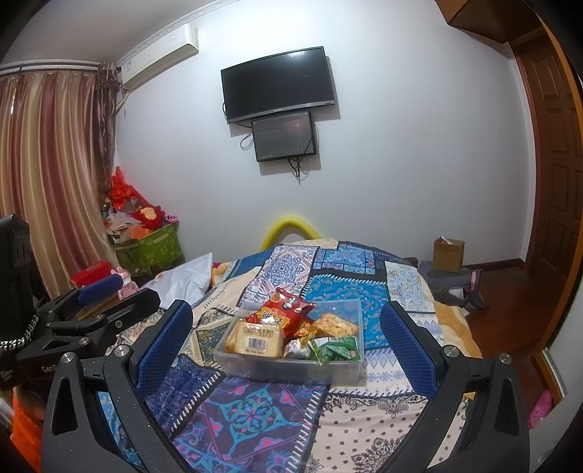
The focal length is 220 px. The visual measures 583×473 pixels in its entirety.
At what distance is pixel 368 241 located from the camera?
149.7 cm

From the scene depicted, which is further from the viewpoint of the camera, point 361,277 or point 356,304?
point 361,277

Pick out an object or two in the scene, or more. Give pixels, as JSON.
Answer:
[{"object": "air conditioner", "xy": [160, 50]}, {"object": "curtains", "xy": [47, 174]}]

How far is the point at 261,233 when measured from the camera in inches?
65.15

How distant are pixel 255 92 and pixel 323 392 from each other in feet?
5.054

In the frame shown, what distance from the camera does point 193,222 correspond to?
1.754m

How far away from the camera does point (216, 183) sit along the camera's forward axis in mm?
1594

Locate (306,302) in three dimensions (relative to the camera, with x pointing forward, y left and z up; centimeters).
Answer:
(43.3, -4.3, -12.1)

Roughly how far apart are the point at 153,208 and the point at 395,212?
1.865 meters

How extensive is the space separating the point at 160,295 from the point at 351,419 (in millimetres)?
1014

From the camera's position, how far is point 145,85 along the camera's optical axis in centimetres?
139.9

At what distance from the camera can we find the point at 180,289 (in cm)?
97.4

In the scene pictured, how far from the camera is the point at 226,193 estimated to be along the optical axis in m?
1.603

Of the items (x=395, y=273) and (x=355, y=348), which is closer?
(x=355, y=348)

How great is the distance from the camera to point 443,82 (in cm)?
95.0

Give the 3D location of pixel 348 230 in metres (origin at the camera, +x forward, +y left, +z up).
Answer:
(1.504, -0.434, 0.073)

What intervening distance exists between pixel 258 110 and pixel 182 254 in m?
1.361

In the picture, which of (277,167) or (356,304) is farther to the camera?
(277,167)
